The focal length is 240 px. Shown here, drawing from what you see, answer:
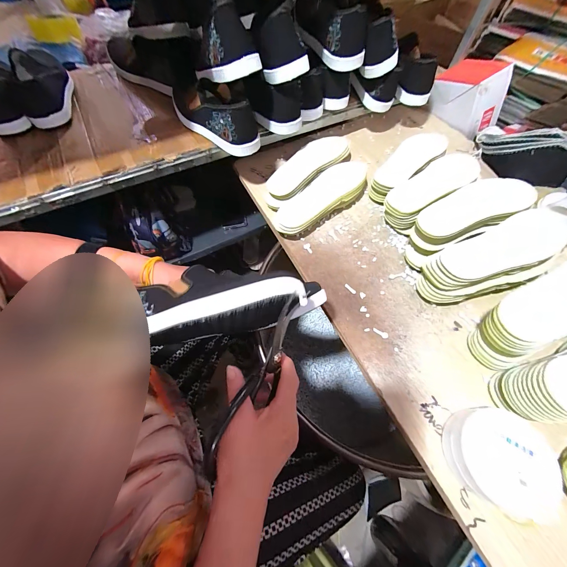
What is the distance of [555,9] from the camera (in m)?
0.882

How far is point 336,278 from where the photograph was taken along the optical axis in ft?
1.507

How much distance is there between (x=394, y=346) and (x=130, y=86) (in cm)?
86.5

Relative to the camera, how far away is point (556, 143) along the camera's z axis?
506 mm

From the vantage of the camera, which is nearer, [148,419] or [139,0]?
[148,419]

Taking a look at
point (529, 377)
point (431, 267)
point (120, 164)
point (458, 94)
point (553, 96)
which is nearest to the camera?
point (529, 377)

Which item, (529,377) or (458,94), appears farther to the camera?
(458,94)

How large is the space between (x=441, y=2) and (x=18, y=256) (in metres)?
2.521

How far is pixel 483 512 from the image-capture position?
0.984ft

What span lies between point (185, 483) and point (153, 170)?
0.517 meters

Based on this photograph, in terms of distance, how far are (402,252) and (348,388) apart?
51.5 centimetres

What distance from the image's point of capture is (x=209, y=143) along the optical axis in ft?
1.684

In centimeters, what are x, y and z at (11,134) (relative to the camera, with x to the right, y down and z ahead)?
(-56.2, -31.0, 50.4)

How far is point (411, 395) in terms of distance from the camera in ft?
1.199

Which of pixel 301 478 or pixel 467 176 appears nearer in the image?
pixel 301 478

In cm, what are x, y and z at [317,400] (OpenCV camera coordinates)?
(10.2, 34.7, 72.3)

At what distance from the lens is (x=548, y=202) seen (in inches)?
18.95

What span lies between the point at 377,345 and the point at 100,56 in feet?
3.458

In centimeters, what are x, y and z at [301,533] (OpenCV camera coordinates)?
(2.7, 37.2, 36.2)

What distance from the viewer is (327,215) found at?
53.2cm

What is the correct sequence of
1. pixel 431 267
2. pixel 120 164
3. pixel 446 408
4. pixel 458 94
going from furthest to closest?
pixel 458 94 → pixel 120 164 → pixel 431 267 → pixel 446 408

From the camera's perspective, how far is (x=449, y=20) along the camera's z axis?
1631 mm

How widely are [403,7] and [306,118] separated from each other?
1953 mm
